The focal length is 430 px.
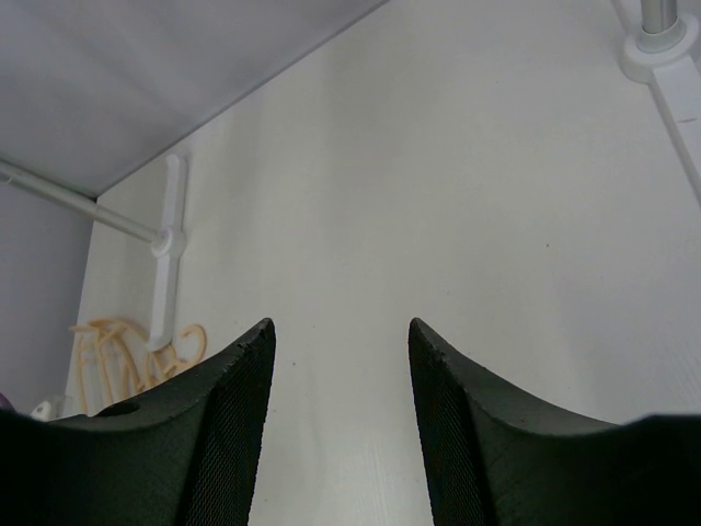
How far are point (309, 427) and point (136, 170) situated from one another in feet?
2.431

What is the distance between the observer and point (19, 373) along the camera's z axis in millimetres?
794

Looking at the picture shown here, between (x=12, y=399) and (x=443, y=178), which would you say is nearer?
(x=443, y=178)

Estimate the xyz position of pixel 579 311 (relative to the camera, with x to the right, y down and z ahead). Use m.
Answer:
(0.200, 0.039, 0.372)

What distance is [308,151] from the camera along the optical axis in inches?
24.97

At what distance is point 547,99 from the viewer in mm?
451

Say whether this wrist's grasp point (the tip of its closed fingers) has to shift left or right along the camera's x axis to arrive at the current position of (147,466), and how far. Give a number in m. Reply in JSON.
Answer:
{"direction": "left", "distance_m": 0.022}

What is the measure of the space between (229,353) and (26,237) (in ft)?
3.319

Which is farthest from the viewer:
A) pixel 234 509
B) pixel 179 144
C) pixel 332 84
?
pixel 179 144

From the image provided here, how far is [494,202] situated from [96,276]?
797 mm

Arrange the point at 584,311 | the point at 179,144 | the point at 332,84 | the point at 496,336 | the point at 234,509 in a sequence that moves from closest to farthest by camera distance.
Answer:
the point at 234,509, the point at 584,311, the point at 496,336, the point at 332,84, the point at 179,144

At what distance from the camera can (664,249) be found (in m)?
0.351

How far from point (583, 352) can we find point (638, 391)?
47 mm

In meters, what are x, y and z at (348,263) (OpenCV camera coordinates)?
(-0.002, -0.004, 0.527)

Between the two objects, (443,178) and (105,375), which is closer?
(443,178)

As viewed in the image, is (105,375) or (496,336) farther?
(105,375)

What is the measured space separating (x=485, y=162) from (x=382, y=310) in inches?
7.78

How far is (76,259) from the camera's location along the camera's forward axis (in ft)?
3.126

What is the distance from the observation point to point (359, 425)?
17.77 inches

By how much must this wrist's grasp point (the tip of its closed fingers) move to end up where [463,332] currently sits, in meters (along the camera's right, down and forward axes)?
(0.115, 0.045, 0.273)

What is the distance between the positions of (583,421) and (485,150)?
44.4cm

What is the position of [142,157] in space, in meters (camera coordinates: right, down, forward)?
(-0.447, -0.236, 0.919)

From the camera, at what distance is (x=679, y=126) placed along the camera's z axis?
35.7 cm

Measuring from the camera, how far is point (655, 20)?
14.15 inches

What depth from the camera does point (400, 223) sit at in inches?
19.85

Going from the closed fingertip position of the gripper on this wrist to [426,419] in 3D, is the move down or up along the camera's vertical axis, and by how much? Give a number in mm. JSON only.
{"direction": "down", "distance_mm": 20}

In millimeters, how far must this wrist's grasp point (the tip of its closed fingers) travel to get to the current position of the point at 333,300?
374
